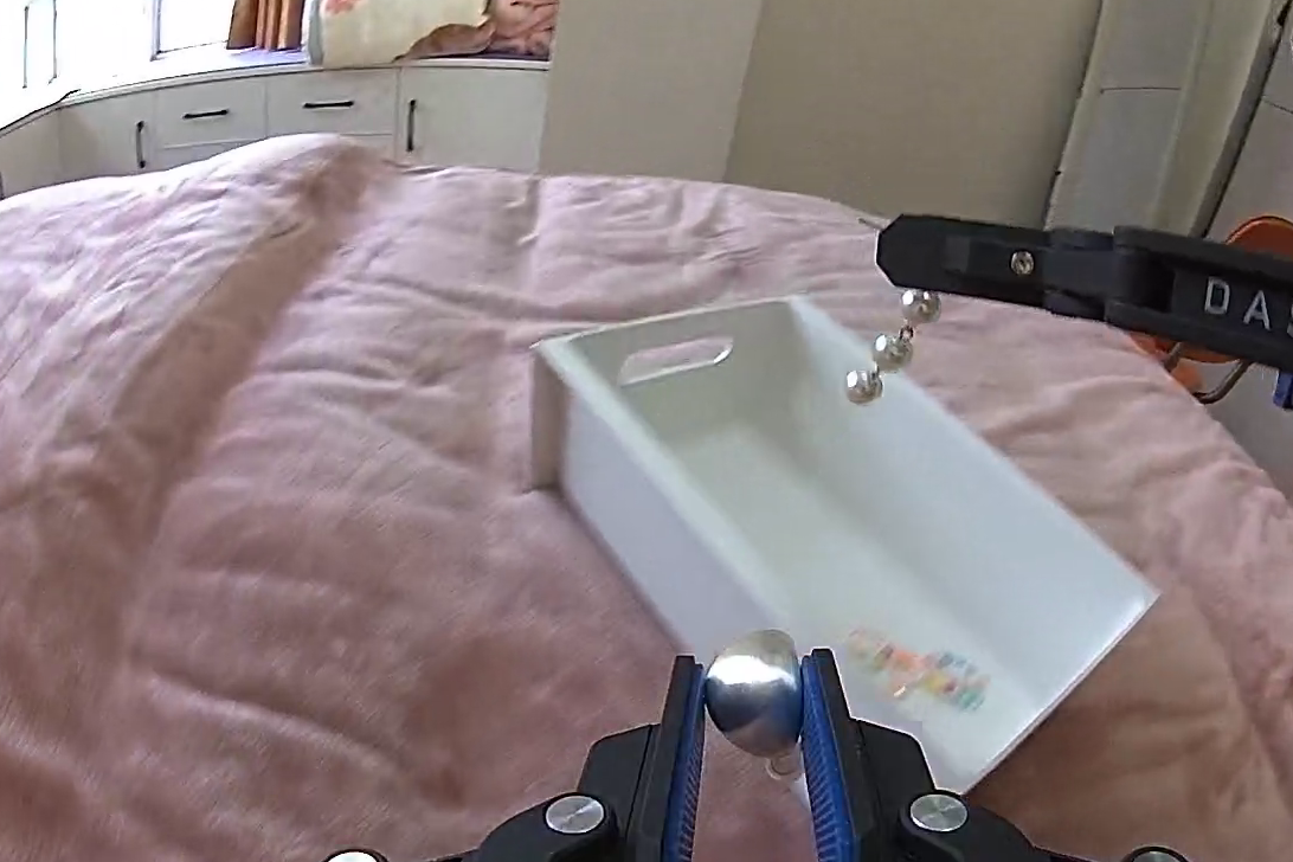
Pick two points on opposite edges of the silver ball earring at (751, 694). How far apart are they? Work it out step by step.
Real size ≈ 2.2 cm
Edges: (750, 636), (754, 755)
Size in the image = sqrt((754 - 750)^2 + (755 - 636)^2) = 119 px
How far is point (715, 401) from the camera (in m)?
0.470
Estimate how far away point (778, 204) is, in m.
0.887
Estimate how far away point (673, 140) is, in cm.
131.0
